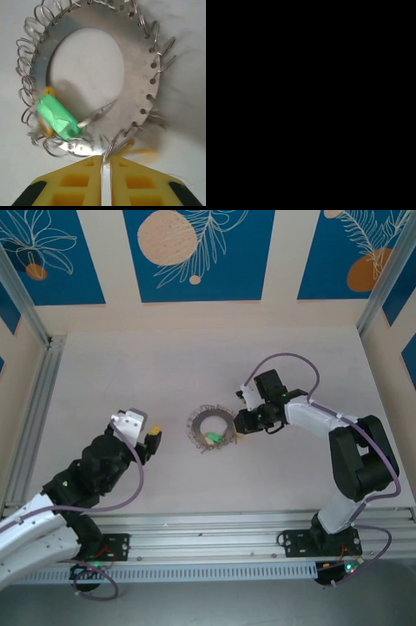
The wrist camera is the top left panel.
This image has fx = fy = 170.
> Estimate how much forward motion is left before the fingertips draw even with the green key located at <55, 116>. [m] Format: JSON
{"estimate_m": 0.057}
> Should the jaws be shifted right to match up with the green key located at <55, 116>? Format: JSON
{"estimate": false}
